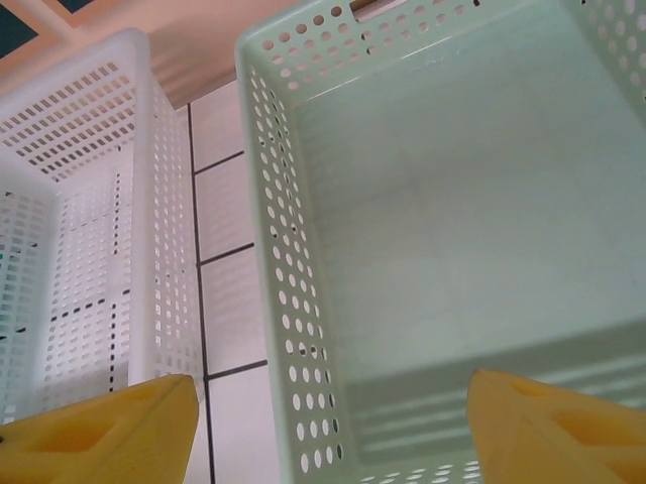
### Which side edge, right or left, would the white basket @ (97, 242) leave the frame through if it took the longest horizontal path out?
right

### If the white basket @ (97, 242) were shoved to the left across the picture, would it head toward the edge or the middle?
the edge

